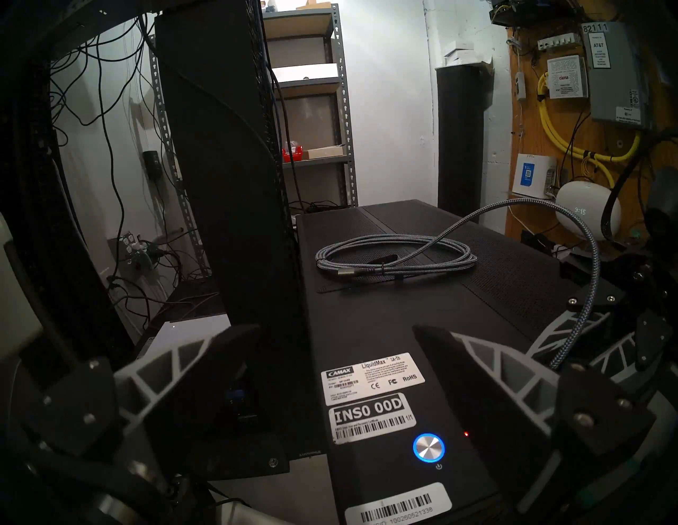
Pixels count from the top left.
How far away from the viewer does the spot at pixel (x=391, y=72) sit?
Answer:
146.7 centimetres
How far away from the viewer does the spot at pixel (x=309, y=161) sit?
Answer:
130.2 centimetres
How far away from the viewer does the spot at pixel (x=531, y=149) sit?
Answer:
112.0 centimetres
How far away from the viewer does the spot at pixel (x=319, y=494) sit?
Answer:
61.1 centimetres
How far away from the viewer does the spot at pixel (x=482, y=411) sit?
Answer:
6.9 centimetres
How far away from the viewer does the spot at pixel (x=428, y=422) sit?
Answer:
14.4 centimetres
